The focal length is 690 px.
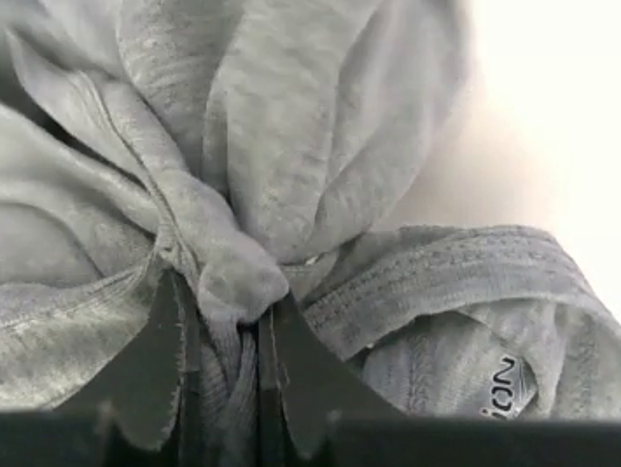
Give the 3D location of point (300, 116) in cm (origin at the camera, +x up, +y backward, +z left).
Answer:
(2.8, -16.4, 0.3)

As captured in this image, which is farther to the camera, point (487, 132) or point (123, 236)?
point (487, 132)

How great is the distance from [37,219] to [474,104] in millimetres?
155

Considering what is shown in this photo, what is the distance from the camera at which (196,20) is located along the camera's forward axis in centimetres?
16.1

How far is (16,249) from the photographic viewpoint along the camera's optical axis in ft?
0.660

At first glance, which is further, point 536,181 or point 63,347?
point 536,181

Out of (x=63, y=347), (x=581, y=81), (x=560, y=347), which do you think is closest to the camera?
(x=63, y=347)

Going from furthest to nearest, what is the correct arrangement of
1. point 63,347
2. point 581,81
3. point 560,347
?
point 581,81 > point 560,347 > point 63,347

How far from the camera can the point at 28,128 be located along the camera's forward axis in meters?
0.186

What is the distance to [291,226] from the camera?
0.161 m

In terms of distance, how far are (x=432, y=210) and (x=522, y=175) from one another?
0.113 feet

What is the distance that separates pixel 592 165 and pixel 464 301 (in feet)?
0.391

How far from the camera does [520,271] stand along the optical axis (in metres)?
0.172

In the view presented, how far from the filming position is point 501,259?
17.3 cm

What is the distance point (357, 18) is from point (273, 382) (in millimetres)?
106

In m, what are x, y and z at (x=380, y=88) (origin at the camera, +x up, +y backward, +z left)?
(0.039, -0.187, -0.019)

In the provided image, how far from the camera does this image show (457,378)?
0.554 feet

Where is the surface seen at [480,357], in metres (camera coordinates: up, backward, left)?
(-0.030, -0.171, -0.041)

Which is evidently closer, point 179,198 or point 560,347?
point 179,198

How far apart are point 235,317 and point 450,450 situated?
0.095m

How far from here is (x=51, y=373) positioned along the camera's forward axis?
0.152 m

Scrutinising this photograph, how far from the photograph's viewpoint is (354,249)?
0.180 m

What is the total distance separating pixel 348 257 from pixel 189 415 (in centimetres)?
9.9
